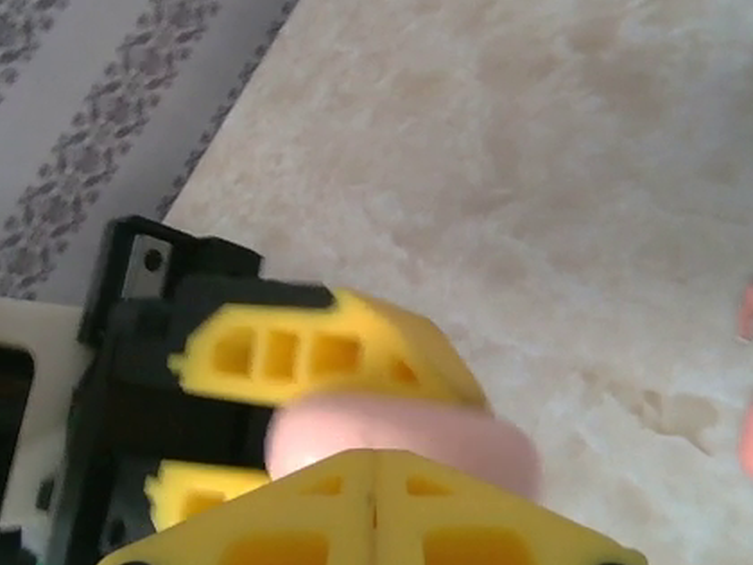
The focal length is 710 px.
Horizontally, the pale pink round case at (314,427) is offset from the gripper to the left.
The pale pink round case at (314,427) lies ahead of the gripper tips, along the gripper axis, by 0.9 inches.
